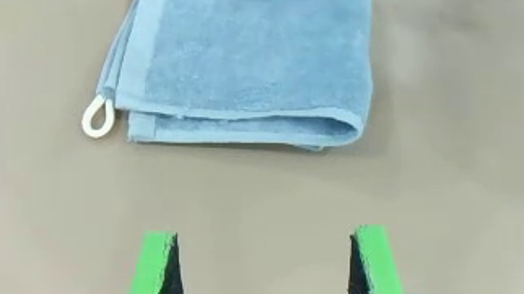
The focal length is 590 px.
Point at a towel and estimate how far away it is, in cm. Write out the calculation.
Location: (240, 46)
Edges: (120, 30), (369, 71)
Apparent size = √((369 − 120)² + (71 − 30)²) = 252 px
True size ≈ 19.4 cm
Depth = focal length × true size / apparent size = 590 × 19.4 / 252 = 45.4 cm
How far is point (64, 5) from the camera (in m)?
0.456
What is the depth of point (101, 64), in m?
0.433
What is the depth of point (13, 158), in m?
0.384
